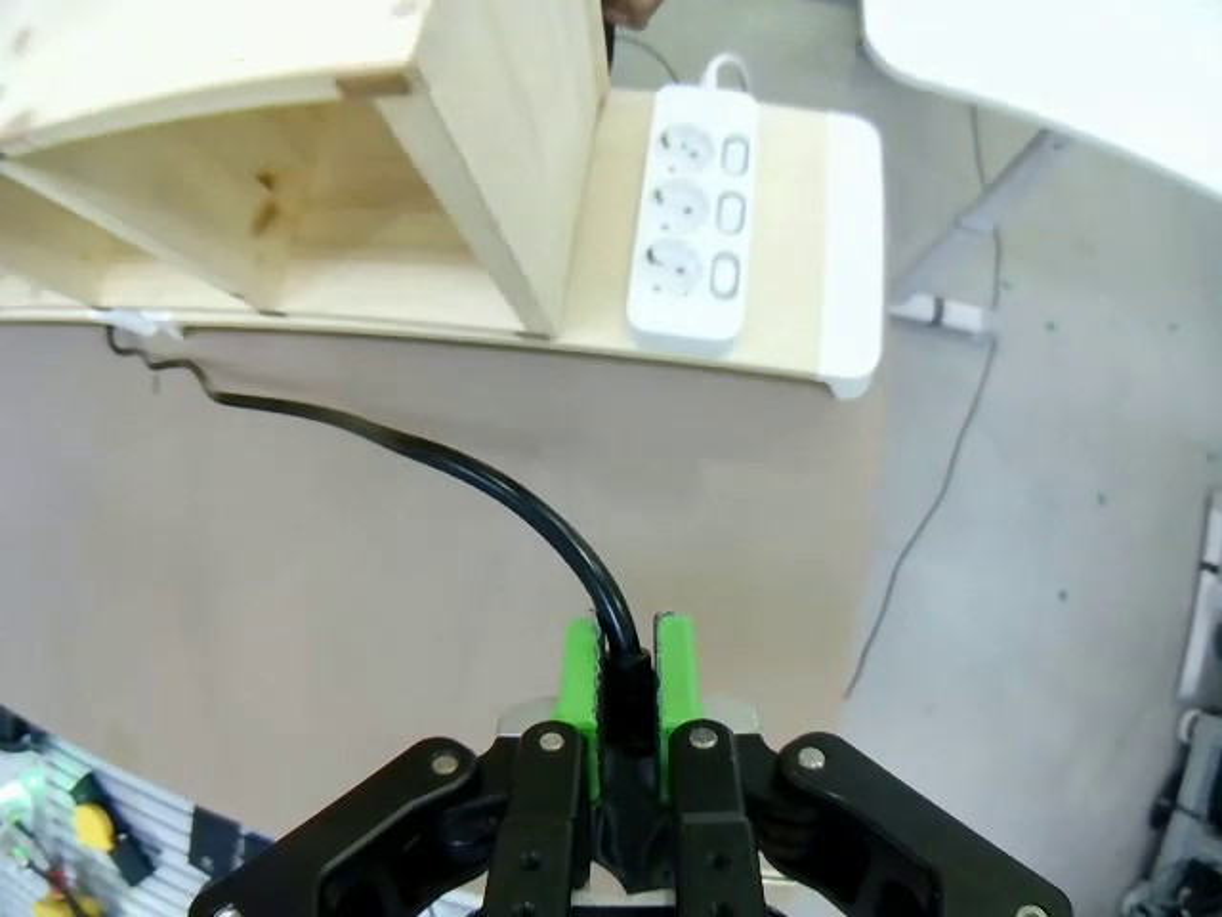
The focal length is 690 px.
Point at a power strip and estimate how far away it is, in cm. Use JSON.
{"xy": [690, 276], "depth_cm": 39.4}
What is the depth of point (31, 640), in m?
0.498
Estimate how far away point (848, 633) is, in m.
0.460
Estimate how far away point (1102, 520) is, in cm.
134.3
